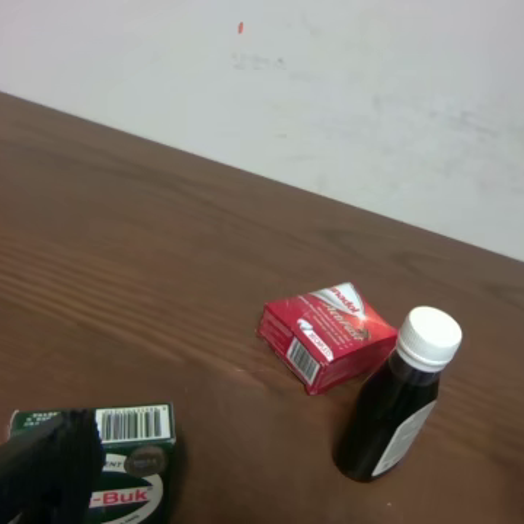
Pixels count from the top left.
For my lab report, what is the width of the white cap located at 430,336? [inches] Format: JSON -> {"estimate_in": 1.2}
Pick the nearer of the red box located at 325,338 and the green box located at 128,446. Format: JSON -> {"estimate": "green box"}
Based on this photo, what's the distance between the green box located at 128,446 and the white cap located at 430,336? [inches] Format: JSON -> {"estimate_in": 5.9}
